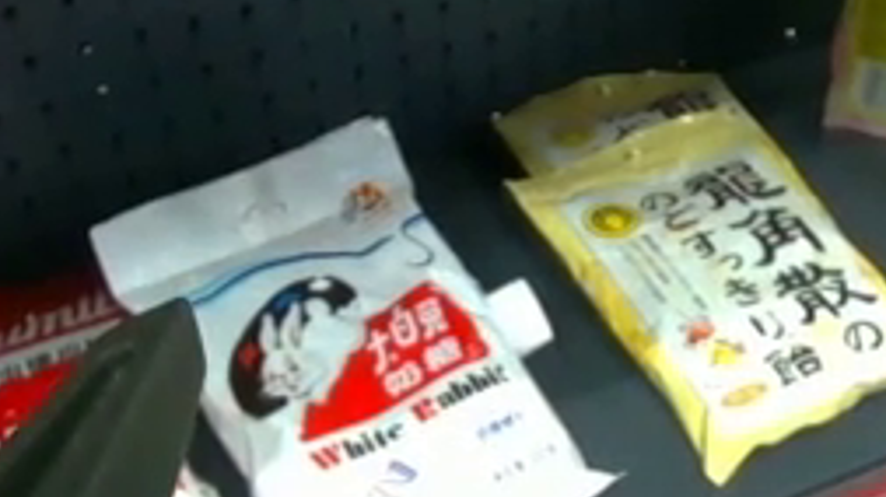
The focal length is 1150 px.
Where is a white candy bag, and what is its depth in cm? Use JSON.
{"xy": [393, 432], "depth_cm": 45.2}
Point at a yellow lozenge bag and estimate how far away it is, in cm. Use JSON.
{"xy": [765, 323], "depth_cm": 50.7}
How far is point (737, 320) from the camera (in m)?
0.51
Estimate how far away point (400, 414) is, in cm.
45.6
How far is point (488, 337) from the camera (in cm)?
48.0
